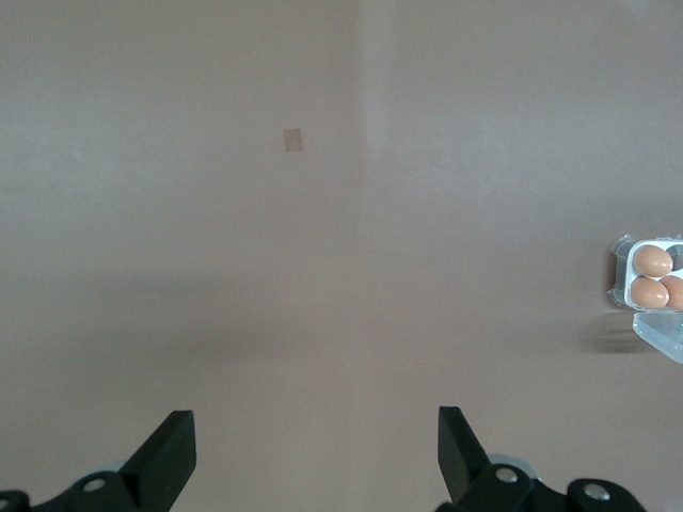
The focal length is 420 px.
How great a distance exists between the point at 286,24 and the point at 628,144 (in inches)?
19.89

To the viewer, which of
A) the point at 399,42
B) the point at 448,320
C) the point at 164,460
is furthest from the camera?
the point at 448,320

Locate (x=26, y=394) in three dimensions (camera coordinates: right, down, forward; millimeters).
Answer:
(-469, 197, 603)

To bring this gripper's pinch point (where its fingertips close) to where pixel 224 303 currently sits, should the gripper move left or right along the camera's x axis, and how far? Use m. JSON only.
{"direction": "left", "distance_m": 0.163}

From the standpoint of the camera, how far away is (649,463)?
25.75 inches

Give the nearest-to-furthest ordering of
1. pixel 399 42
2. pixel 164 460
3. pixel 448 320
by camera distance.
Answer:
1. pixel 164 460
2. pixel 399 42
3. pixel 448 320

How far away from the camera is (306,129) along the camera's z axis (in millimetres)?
566

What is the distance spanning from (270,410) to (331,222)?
0.30 metres

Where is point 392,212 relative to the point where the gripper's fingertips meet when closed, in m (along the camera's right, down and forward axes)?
(0.077, -0.130, 0.422)

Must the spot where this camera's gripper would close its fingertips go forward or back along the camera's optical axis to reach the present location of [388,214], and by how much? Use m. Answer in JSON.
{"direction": "forward", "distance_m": 0.422}

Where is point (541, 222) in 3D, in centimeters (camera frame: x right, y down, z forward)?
(28.4, -5.5, 59.6)

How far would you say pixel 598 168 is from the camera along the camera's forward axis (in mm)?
587

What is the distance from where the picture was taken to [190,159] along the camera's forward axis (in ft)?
1.86

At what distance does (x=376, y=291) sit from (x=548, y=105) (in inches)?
13.99

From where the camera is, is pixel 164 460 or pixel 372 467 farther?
pixel 372 467

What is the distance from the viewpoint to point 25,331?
59.0 cm

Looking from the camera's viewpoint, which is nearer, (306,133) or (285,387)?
(306,133)

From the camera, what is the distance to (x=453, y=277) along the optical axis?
1.976 ft

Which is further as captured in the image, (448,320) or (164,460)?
(448,320)

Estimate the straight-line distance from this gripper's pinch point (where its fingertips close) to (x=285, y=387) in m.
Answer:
0.48

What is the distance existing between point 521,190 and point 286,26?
1.292 ft

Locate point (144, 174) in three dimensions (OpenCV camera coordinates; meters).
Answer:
(-0.276, -0.119, 0.567)

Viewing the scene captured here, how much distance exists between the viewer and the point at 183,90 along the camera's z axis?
553 mm

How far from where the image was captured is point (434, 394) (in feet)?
2.05

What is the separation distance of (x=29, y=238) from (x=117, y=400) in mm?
263

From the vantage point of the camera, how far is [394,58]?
0.56 metres

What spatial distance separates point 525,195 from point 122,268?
1.915ft
